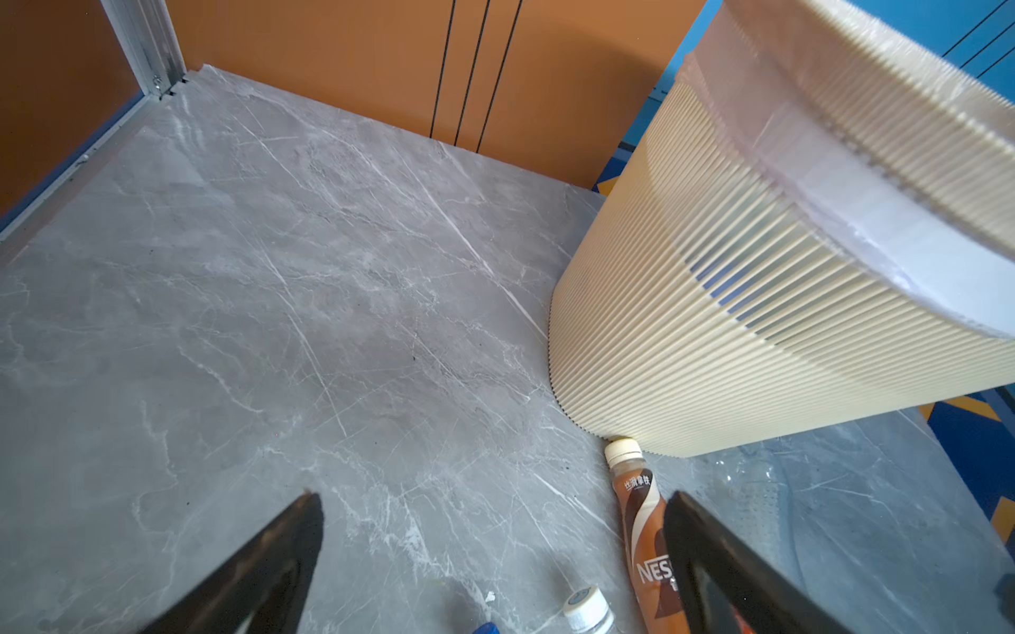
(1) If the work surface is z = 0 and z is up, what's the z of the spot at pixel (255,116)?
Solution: 0 mm
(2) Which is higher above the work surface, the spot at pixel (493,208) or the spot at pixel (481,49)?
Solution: the spot at pixel (481,49)
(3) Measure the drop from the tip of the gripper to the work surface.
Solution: 213 mm
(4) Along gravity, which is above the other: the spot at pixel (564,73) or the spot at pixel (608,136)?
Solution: the spot at pixel (564,73)
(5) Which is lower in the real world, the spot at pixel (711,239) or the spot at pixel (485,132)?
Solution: the spot at pixel (485,132)
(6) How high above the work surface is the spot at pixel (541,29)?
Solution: 162 mm
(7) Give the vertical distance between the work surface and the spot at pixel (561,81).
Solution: 121 mm
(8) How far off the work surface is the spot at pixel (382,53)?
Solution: 77 mm
